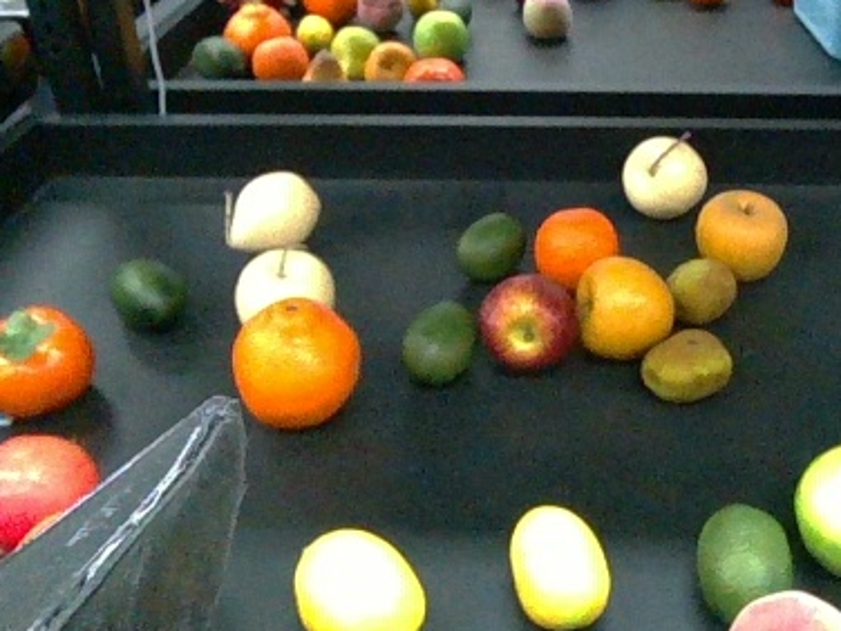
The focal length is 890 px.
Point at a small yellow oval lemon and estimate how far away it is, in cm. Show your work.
Pixel: (562, 569)
Edges: (513, 577), (607, 558)
Span in the image = sqrt((607 - 513)^2 + (577 - 558)^2) = 96 px
Real span ≈ 5.9 cm
Depth = focal length * real span / span in the image = 890 * 5.9 / 96 = 54.7 cm
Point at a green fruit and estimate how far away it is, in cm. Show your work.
Pixel: (745, 560)
Edges: (696, 582), (784, 532)
Span in the image = sqrt((784 - 696)^2 + (582 - 532)^2) = 101 px
Real span ≈ 6.1 cm
Depth = focal length * real span / span in the image = 890 * 6.1 / 101 = 53.8 cm
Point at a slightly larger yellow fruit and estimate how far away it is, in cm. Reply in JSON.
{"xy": [356, 594], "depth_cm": 50.2}
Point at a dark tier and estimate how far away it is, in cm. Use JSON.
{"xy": [482, 471], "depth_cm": 64.7}
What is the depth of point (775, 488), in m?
0.629
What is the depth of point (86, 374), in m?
0.704
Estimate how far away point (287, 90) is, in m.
1.108
